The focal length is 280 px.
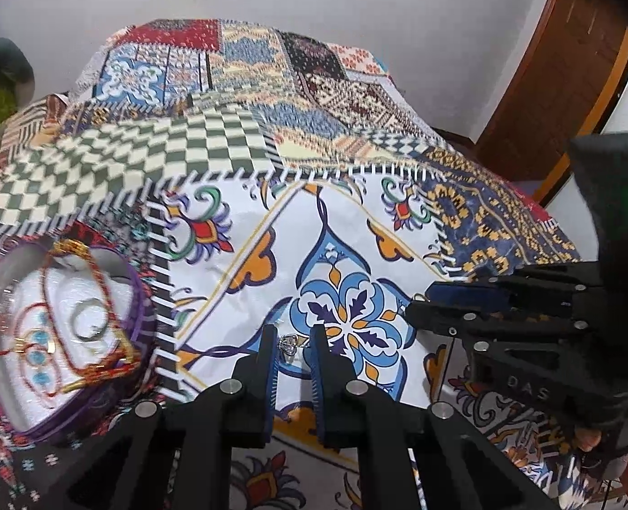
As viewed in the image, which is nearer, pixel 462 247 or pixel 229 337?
pixel 229 337

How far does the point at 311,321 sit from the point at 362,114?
460 mm

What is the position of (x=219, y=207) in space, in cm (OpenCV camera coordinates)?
(-5.3, -2.7, 15.0)

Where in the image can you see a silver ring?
(291, 345)

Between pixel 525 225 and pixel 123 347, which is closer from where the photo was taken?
pixel 123 347

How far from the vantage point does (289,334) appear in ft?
0.468

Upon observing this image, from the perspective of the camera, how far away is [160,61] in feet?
1.226

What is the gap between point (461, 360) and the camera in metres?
0.152

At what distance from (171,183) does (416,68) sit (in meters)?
1.809

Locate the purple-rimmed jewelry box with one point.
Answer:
(99, 354)

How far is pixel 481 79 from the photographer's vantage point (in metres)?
1.456

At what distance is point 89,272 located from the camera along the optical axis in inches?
4.23

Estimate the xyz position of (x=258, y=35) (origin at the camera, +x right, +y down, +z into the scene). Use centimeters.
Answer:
(-11.9, -52.4, 50.1)

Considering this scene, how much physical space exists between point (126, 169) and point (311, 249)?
0.137 m

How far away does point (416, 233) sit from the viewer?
19.6 centimetres

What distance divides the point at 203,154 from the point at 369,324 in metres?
0.153

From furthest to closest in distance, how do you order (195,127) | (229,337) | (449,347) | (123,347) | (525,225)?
(525,225), (195,127), (449,347), (229,337), (123,347)

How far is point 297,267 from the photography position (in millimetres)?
156

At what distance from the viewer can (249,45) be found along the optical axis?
488 mm
